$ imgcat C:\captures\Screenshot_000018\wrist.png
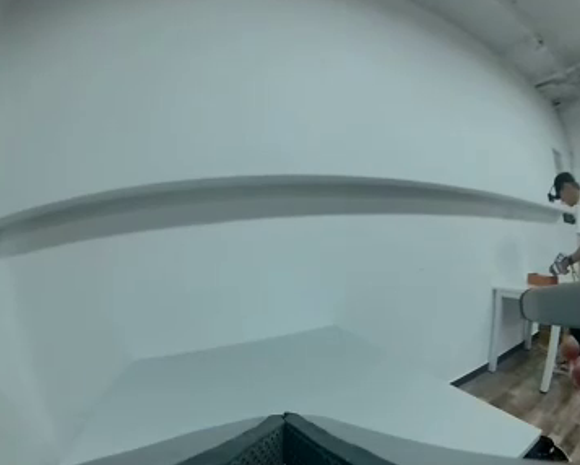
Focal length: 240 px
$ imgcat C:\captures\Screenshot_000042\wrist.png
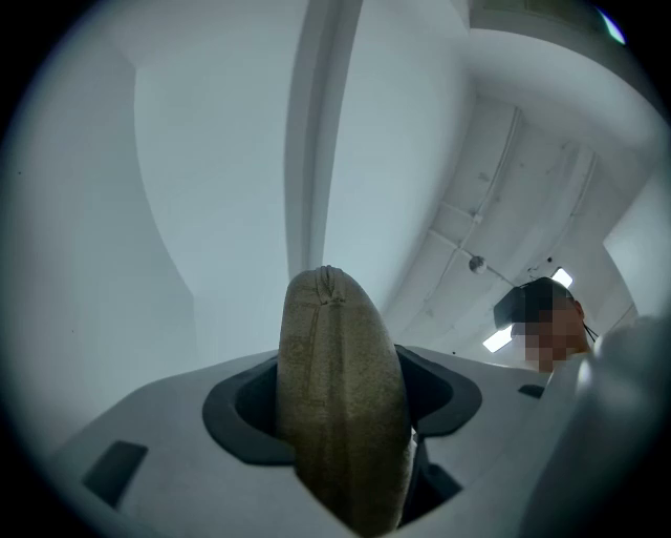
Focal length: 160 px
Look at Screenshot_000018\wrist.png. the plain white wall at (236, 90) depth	107.6 cm
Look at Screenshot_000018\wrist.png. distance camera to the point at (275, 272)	118.6 cm
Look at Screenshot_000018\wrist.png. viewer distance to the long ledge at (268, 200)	121.9 cm
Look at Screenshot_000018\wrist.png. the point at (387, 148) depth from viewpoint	131.0 cm
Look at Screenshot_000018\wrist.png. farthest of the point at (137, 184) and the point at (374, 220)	the point at (374, 220)
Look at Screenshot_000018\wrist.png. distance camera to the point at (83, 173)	82.5 cm
